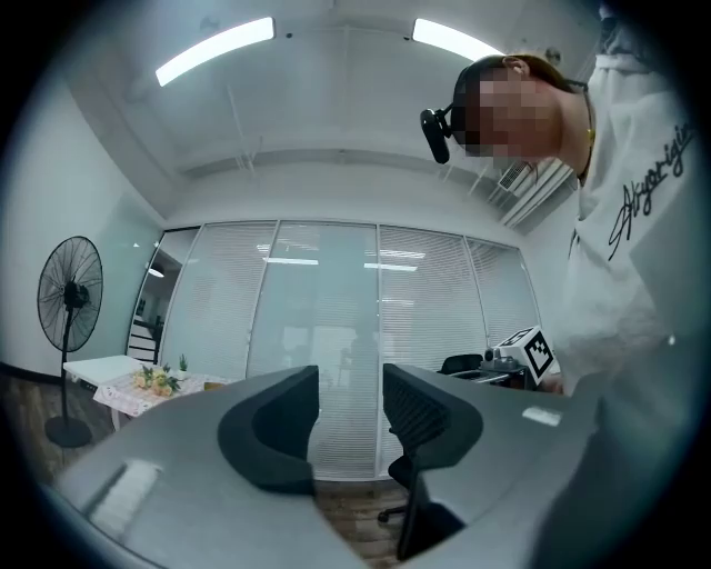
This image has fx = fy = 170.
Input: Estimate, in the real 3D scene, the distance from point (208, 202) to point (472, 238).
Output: 365.0 cm
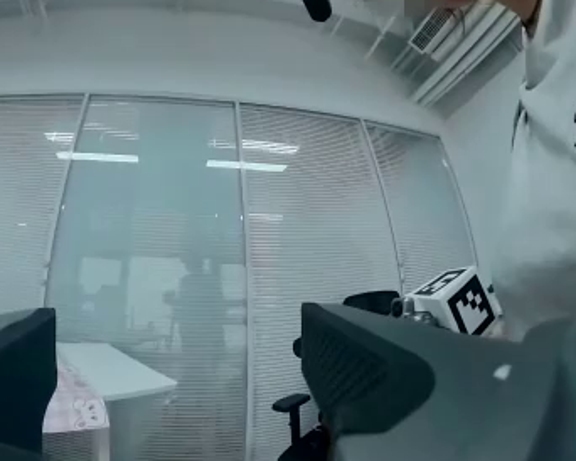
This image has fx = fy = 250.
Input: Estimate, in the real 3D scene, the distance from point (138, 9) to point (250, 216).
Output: 223.0 cm
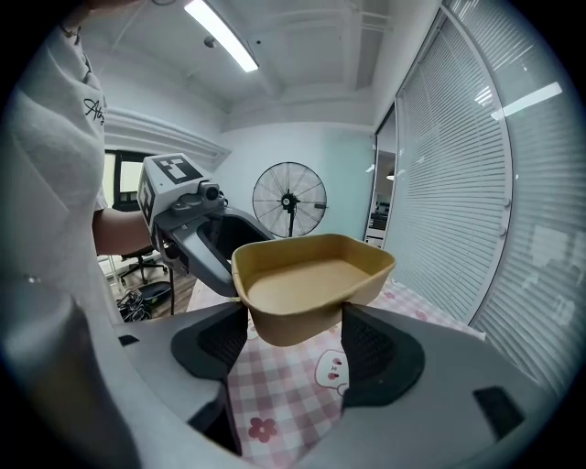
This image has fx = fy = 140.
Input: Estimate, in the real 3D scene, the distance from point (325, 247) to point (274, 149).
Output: 261.9 cm
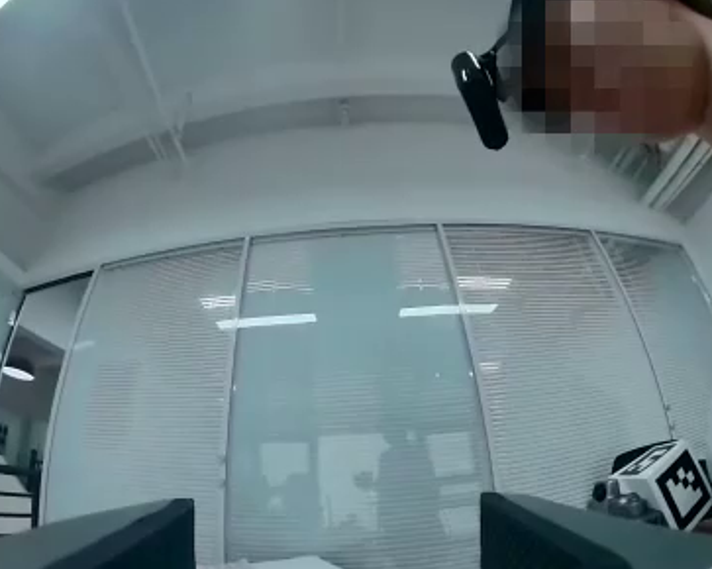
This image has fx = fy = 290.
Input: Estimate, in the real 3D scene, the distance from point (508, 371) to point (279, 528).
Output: 118.4 cm
